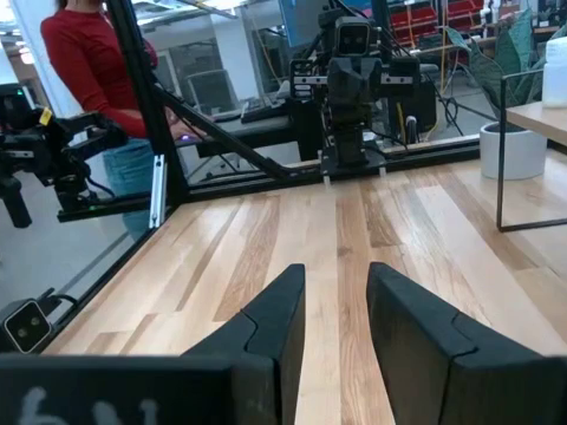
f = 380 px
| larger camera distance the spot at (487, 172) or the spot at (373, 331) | The spot at (487, 172). |
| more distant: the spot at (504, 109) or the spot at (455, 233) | The spot at (455, 233). |
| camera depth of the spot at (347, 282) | 419 mm. |
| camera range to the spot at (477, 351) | 59 mm. |
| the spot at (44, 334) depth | 422 mm. |
